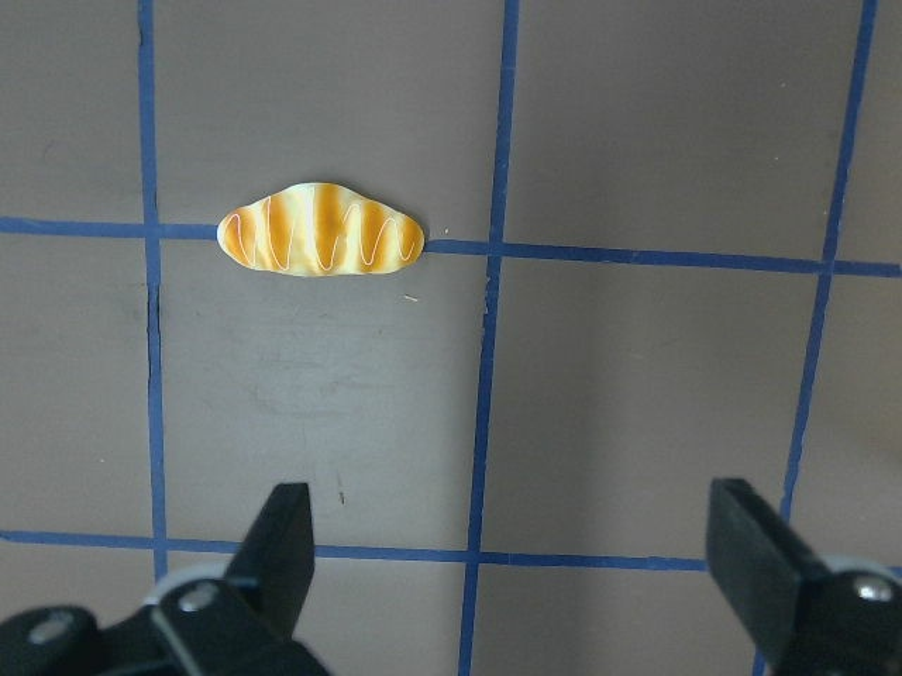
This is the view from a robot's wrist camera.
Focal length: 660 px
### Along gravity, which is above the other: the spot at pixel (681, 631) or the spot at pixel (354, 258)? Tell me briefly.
The spot at pixel (354, 258) is higher.

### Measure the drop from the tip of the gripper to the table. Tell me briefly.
The drop is 31.6 centimeters.

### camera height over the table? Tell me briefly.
The camera is at 46.4 centimeters.

